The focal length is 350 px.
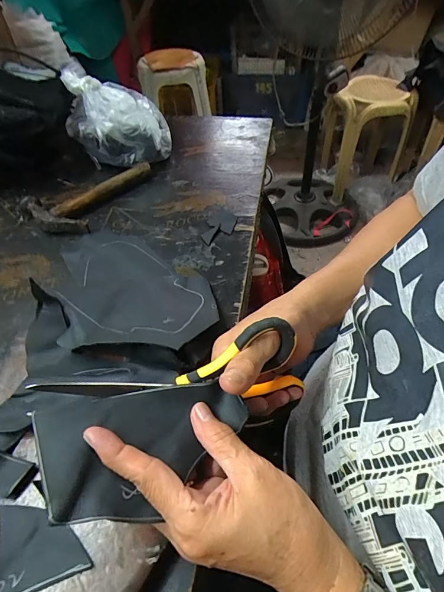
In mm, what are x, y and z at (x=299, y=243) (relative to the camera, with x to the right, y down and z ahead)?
(332, -226, 1509)

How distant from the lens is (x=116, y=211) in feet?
1.683

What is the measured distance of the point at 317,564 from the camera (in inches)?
7.61

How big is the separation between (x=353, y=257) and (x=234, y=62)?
188.6cm

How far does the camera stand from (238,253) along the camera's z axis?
17.29 inches

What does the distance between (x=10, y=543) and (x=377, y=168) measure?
2.004 metres

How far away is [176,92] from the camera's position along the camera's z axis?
1974 millimetres

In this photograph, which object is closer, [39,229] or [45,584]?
[45,584]

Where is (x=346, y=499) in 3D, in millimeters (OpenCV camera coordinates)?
(84, 138, 239)

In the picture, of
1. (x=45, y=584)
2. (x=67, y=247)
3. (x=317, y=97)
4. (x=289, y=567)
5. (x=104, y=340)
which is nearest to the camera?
(x=289, y=567)

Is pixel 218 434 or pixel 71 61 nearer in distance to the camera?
pixel 218 434

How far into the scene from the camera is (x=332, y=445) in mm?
257

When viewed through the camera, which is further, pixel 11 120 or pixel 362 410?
pixel 11 120

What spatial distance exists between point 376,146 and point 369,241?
1642 millimetres

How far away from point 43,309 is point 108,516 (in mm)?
199

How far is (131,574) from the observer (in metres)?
0.224

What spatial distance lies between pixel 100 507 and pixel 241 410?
101 mm

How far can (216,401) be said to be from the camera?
25.3 centimetres

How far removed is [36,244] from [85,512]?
0.386 metres

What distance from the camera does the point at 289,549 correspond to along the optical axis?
191 mm

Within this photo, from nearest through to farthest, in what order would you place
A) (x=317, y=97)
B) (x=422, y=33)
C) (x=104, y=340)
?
(x=104, y=340)
(x=317, y=97)
(x=422, y=33)

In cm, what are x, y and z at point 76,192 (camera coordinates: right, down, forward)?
(-23.4, -16.7, 56.7)

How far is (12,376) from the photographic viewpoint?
1.062ft
